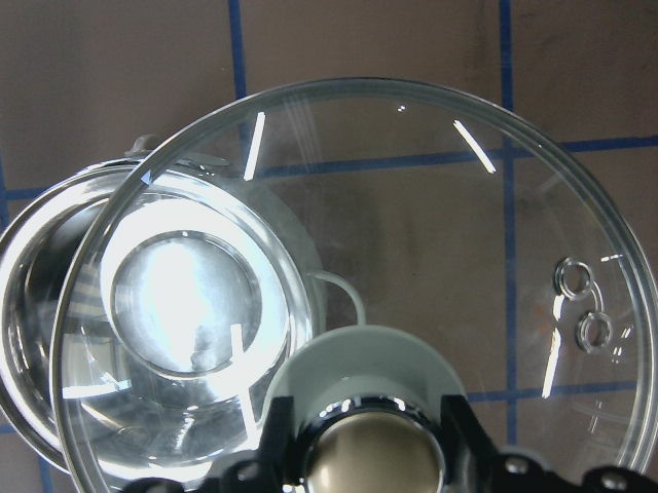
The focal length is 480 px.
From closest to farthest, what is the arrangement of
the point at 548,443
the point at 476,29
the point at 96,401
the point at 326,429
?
the point at 326,429 < the point at 96,401 < the point at 548,443 < the point at 476,29

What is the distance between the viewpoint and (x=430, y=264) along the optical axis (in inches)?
17.08

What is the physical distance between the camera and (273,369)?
1.009 ft

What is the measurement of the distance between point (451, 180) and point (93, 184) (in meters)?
0.285

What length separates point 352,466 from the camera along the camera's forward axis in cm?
12.8

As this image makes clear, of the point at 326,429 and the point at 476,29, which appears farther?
the point at 476,29

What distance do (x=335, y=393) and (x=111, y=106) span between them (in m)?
0.402

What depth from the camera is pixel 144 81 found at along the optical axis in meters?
0.437

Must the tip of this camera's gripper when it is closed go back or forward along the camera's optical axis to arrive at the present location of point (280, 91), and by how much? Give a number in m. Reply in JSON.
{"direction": "forward", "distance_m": 0.025}

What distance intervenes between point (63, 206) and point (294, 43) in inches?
9.50

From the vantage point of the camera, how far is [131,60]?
435 millimetres

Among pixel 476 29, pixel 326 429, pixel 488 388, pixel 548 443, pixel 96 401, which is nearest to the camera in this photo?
pixel 326 429

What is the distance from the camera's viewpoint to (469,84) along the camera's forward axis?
43.5 cm

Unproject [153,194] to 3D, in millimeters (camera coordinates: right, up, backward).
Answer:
(-90, 24, -235)

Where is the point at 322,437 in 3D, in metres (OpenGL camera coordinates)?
(-0.004, -0.054, -0.131)

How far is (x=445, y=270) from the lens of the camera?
436mm

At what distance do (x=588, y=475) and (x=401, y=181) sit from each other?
0.321m

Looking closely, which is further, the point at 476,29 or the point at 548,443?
the point at 476,29

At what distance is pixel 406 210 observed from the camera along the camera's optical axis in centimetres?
41.7

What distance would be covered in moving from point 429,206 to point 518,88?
139mm

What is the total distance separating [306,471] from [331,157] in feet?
0.975

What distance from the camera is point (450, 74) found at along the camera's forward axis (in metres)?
0.434

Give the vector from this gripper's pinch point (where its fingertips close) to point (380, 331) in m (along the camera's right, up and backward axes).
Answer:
(0.005, 0.030, -0.005)

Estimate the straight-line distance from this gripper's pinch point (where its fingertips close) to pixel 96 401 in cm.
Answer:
12.4

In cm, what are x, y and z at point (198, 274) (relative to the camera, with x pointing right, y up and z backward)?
(-8.0, -1.8, -27.9)

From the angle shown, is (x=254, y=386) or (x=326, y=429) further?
(x=254, y=386)

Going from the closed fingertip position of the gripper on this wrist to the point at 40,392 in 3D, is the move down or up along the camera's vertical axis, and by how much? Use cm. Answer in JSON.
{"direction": "down", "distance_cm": 5.3}
